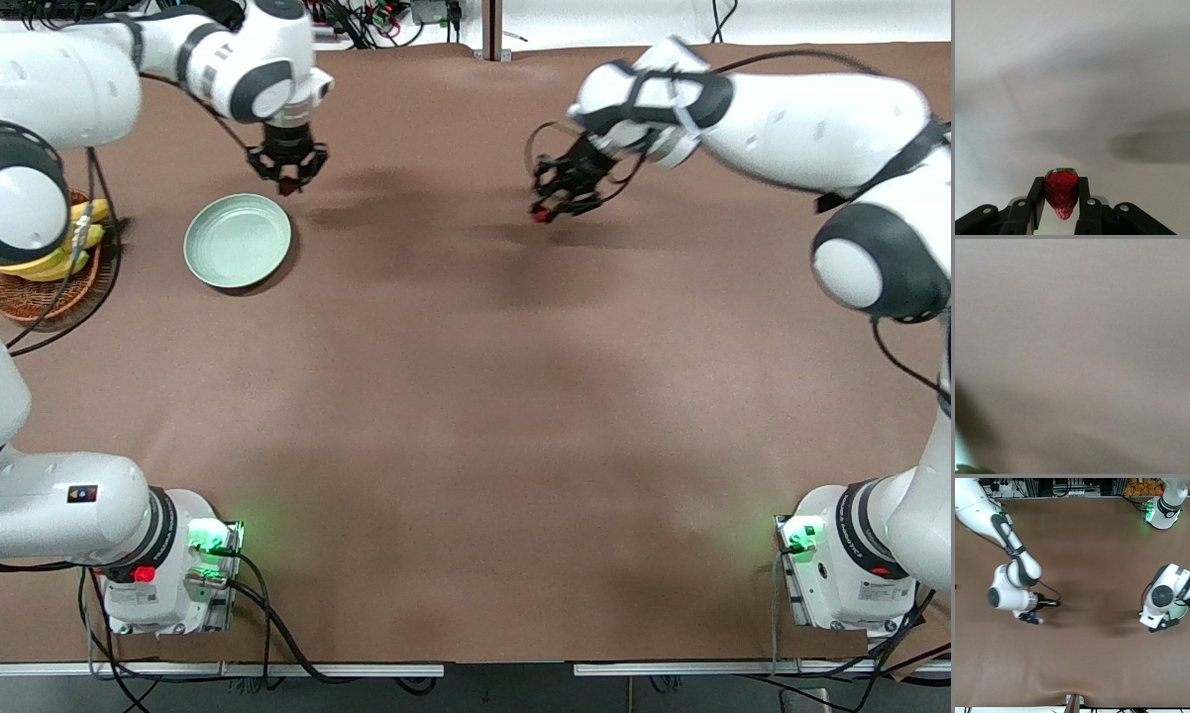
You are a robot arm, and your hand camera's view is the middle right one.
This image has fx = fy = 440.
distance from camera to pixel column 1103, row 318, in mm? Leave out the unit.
208
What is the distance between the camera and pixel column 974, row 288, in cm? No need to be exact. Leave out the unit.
21
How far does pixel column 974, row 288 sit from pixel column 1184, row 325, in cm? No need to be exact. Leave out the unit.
10
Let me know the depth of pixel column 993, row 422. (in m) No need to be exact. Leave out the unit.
0.22
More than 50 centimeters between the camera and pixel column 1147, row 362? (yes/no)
no
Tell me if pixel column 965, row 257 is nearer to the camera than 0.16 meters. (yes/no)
no
